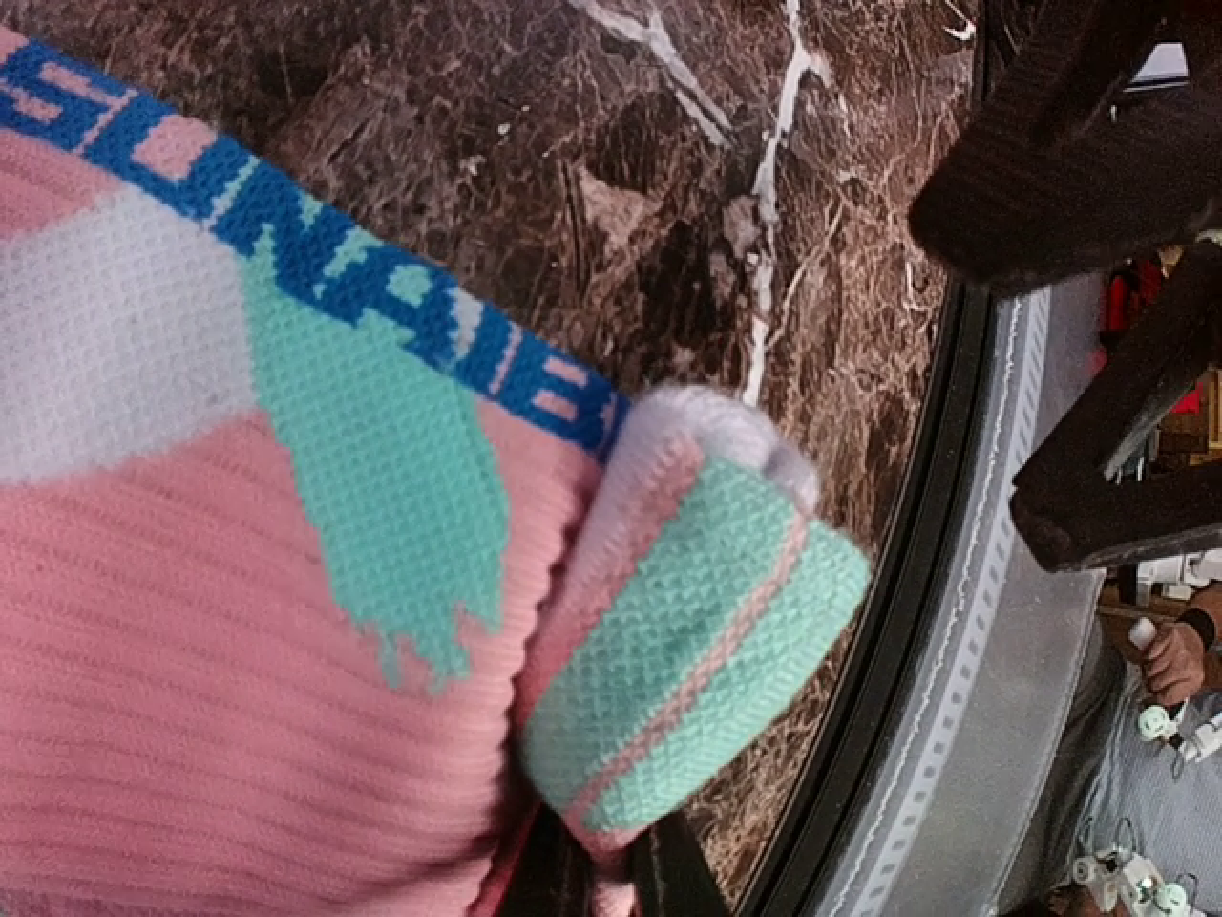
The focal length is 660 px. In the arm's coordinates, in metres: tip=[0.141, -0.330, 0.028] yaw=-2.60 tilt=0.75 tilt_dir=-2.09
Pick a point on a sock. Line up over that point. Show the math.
Sock: pixel (298, 478)
Going straight down, the gripper lands at: (538, 757)
Error right in the picture ≈ -0.040 m
Error up in the picture ≈ 0.053 m
Picture right, in the arm's axes = (cos(yaw), sin(yaw)) = (cos(-2.60), sin(-2.60)) = (-0.857, -0.516)
Picture up, in the arm's axes = (-sin(yaw), cos(yaw)) = (0.516, -0.857)
Move = error right × picture right + error up × picture up = -0.040 × (-0.857, -0.516) + 0.053 × (0.516, -0.857) = (0.062, -0.025) m
Target = tip + move = (0.141, -0.330) + (0.062, -0.025) = (0.203, -0.355) m
Distance to move = √(0.062² + (-0.025)²) = 0.067 m
Lined up before moving (within 0.02 m)? 0.067 ≥ 0.02, so no
